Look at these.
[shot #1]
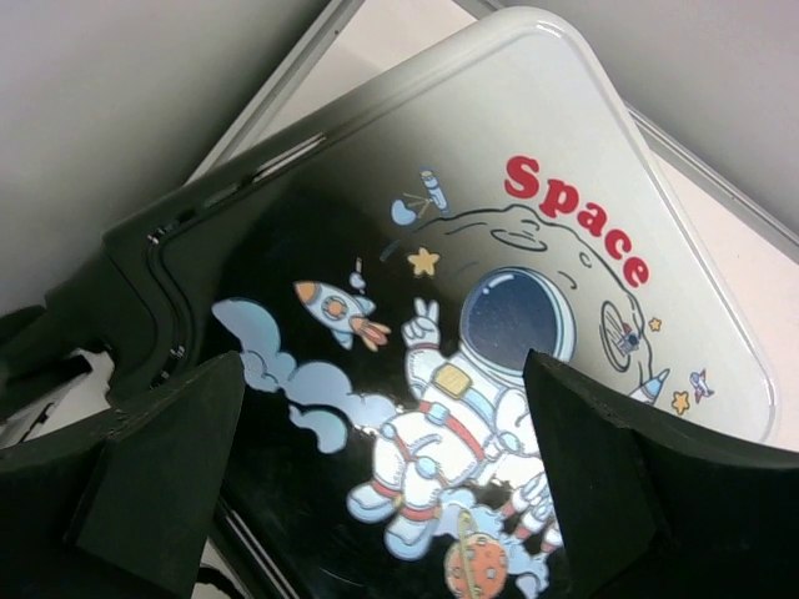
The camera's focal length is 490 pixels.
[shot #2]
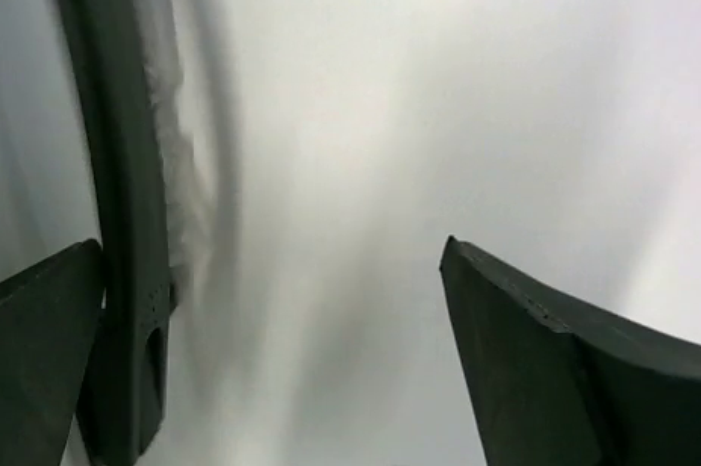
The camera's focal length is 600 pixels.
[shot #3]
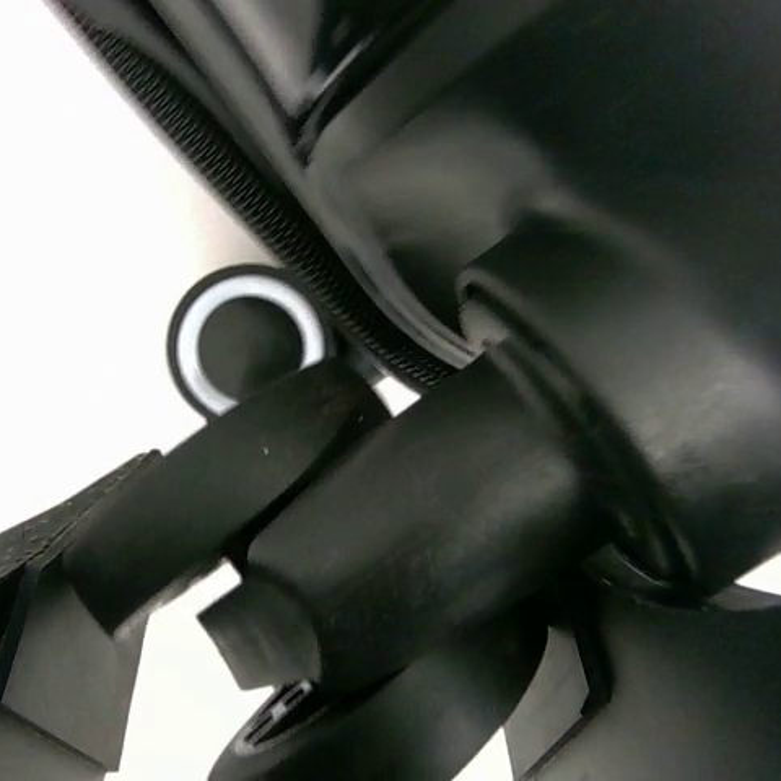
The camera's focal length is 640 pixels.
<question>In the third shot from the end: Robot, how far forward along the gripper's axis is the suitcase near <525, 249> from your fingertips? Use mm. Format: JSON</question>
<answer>{"answer_mm": 141}</answer>
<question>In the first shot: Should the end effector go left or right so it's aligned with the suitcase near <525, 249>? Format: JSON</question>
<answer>{"answer": "right"}</answer>
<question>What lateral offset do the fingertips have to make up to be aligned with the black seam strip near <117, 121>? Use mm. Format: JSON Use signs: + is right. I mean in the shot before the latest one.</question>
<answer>{"right_mm": -33}</answer>
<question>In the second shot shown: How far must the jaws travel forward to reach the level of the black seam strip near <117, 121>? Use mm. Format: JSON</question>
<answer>{"answer_mm": 13}</answer>
